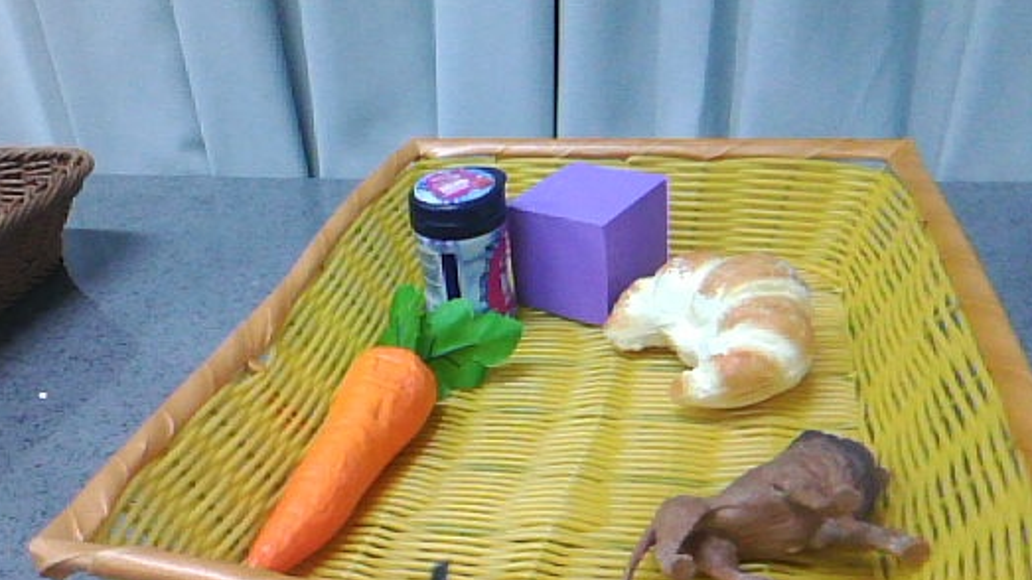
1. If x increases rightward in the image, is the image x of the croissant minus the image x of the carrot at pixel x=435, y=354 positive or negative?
Positive
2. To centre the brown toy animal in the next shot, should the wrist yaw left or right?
Right
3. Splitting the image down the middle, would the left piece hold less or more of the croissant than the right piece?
Less
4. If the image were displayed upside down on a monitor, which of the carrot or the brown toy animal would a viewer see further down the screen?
The carrot
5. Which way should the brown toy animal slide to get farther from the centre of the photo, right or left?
Right
